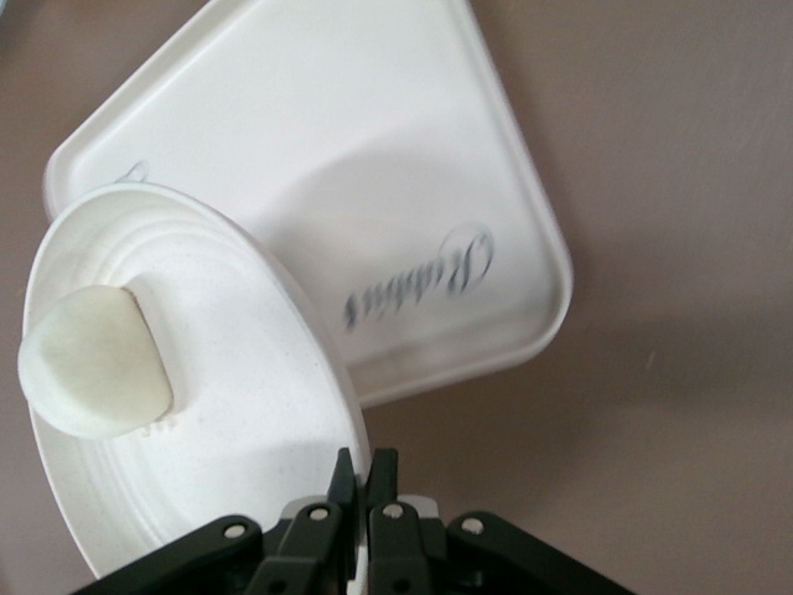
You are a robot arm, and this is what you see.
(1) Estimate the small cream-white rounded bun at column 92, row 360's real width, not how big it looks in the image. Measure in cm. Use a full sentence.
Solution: The estimated width of the small cream-white rounded bun at column 92, row 360 is 5.6cm.
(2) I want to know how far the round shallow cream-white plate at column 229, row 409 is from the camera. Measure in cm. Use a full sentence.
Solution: Relative to the camera, the round shallow cream-white plate at column 229, row 409 sits at a depth of 18.9cm.
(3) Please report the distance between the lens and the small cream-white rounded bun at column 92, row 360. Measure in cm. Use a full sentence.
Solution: From where the picture was taken, the small cream-white rounded bun at column 92, row 360 is about 19.5cm away.
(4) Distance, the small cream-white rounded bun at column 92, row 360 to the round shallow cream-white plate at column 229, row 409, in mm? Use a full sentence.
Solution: The distance of the small cream-white rounded bun at column 92, row 360 from the round shallow cream-white plate at column 229, row 409 is about 63mm.
